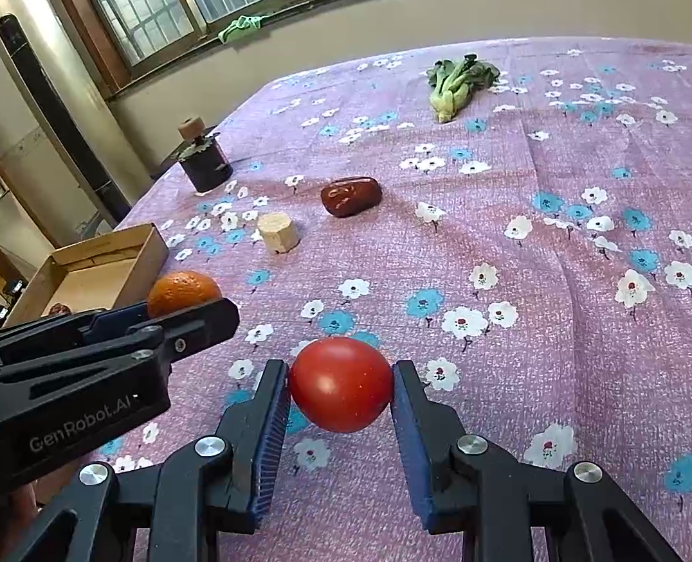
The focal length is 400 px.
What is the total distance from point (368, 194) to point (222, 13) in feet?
5.701

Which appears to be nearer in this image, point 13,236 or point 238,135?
point 238,135

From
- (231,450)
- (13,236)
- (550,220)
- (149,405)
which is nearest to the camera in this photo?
(231,450)

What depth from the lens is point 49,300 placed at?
1.352 ft

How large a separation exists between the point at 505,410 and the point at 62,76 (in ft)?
7.052

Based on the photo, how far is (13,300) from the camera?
4.805 feet

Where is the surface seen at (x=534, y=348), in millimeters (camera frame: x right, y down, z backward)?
(102, 37, -196)

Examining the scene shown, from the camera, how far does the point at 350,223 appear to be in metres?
0.324

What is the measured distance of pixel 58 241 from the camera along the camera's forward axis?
5.899 feet

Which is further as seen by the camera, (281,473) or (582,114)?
(582,114)

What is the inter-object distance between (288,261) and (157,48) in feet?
6.941

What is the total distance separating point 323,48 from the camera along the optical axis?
4.195 ft

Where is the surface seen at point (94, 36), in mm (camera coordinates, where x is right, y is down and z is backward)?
(-1348, -1310, -1503)

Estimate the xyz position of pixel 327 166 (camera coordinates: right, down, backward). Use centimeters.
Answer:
(-1.9, -12.3, -41.3)

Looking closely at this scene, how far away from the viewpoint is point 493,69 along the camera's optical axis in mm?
436

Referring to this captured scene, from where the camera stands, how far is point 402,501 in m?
0.166

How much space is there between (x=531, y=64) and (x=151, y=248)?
1.785 feet

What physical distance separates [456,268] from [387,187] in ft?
0.383

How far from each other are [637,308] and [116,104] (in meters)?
2.398

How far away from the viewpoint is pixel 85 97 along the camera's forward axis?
4.924ft

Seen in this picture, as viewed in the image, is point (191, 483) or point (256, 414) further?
point (256, 414)

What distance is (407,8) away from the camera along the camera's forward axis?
1069 millimetres

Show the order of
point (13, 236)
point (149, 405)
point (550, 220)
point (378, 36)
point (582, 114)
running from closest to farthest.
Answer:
point (149, 405), point (550, 220), point (582, 114), point (378, 36), point (13, 236)
